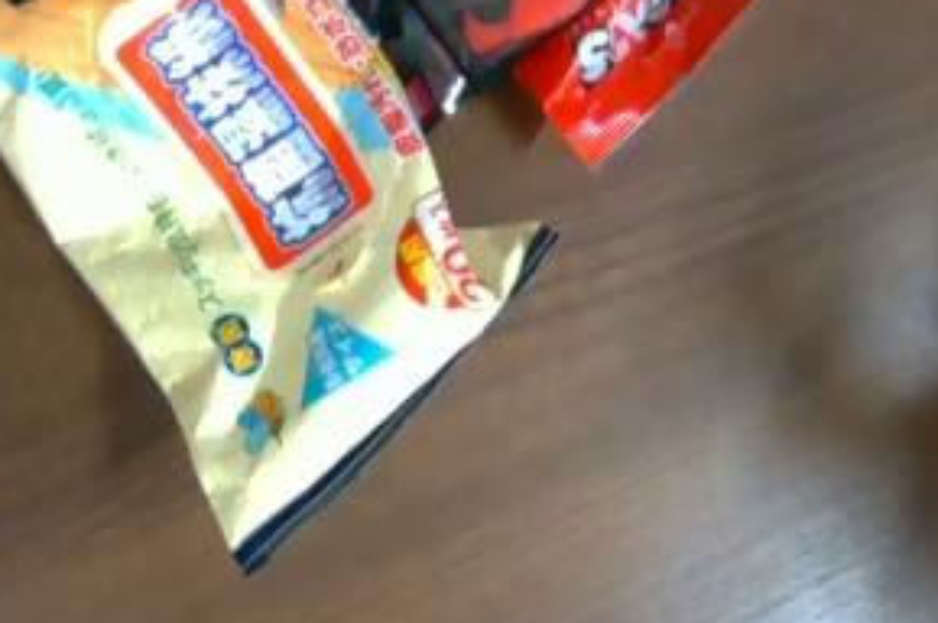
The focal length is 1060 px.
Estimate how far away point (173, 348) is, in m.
0.327
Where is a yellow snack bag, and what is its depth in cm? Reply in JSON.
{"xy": [163, 63], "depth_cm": 31.9}
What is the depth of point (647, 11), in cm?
37.1
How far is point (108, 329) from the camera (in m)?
0.345
